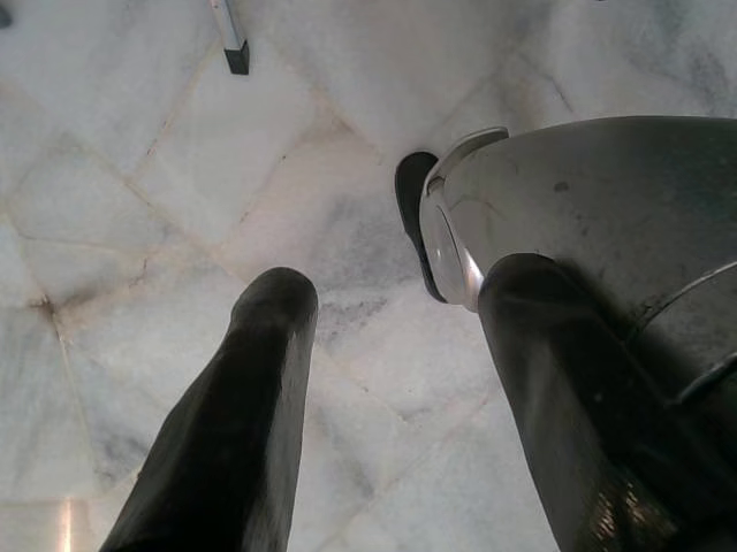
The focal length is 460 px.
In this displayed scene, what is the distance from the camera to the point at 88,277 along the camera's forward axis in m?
0.61

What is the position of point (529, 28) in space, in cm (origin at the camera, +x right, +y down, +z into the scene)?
(18.1, -28.4, 52.3)

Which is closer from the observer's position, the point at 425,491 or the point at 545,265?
the point at 545,265

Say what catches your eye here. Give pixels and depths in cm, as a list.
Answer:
- marble floor (139, 230): 59.0 cm

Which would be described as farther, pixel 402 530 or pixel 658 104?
pixel 402 530

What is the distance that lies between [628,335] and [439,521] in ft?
2.25

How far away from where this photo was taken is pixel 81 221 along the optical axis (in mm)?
590

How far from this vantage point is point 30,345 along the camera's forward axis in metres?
0.63

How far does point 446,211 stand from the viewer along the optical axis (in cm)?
28.8

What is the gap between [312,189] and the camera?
571 millimetres

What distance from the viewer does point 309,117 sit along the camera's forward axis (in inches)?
21.68

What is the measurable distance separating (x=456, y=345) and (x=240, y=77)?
0.43 meters

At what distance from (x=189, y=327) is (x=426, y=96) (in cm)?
42.2

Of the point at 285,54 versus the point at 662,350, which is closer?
the point at 662,350

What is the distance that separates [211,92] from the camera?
54.6 cm

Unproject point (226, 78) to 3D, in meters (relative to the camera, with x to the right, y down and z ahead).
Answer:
(-0.169, -0.234, 0.542)

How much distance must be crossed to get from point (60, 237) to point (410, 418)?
52.1 centimetres

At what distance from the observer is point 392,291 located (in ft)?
1.97
